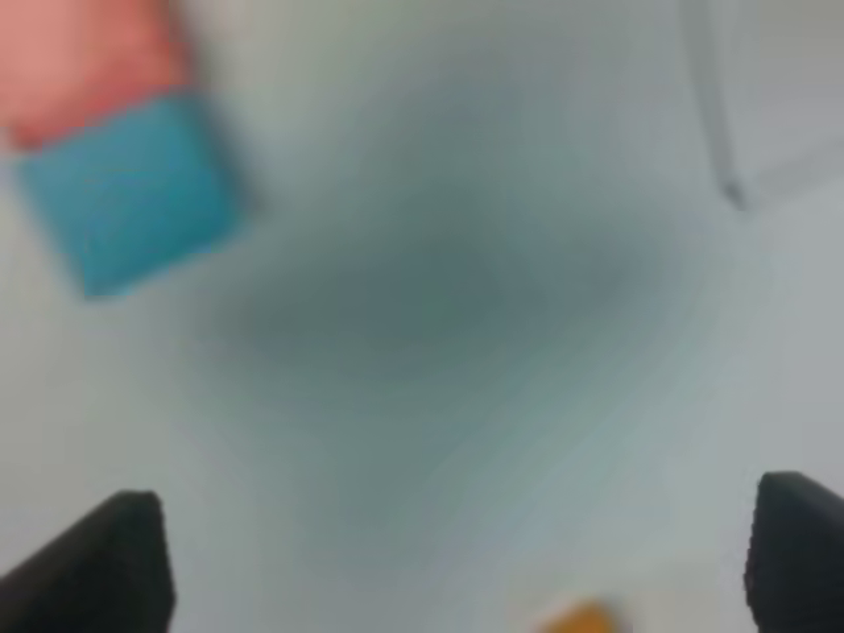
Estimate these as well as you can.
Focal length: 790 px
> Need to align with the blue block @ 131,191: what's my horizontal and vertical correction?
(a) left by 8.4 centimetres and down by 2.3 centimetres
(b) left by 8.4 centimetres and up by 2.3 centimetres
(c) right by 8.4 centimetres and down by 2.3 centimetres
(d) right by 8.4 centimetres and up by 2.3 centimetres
b
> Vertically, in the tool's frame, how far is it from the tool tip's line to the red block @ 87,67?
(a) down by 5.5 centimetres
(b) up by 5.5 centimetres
b
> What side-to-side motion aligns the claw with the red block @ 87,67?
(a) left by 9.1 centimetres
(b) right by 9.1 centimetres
a
